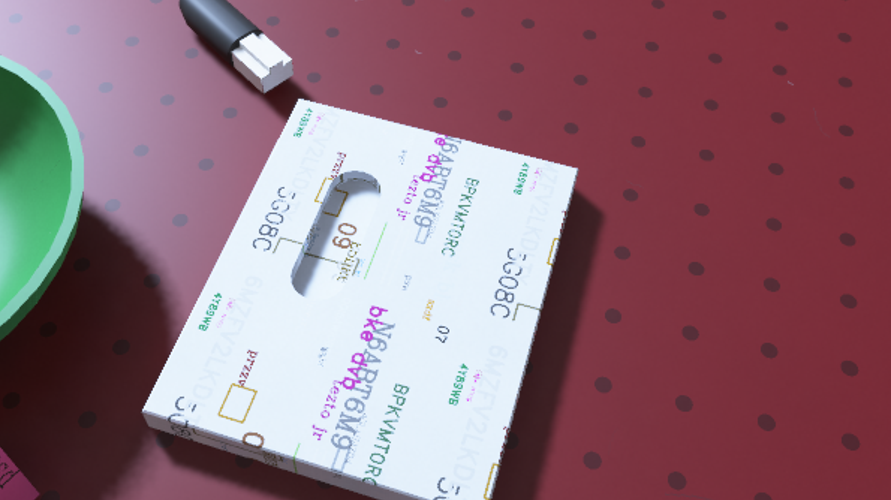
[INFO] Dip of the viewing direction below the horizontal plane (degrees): 58°
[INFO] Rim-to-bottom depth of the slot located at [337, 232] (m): 0.005 meters
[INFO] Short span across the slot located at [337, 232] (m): 0.014 meters
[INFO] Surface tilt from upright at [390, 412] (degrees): 90°
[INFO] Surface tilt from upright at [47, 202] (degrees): 47°
